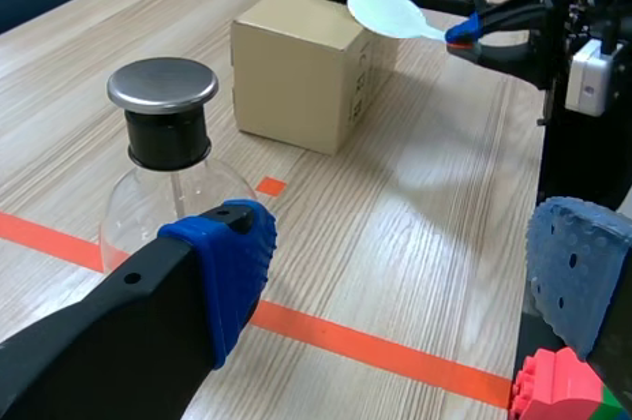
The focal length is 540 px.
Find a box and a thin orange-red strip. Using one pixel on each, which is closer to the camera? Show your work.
Box: at (310, 68), depth ~ 42.2 cm
Thin orange-red strip: at (451, 375), depth ~ 31.7 cm
Comparison: 31.7 < 42.2
Closer to the camera: thin orange-red strip
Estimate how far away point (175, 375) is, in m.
0.096
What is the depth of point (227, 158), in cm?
45.9
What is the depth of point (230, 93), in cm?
53.7
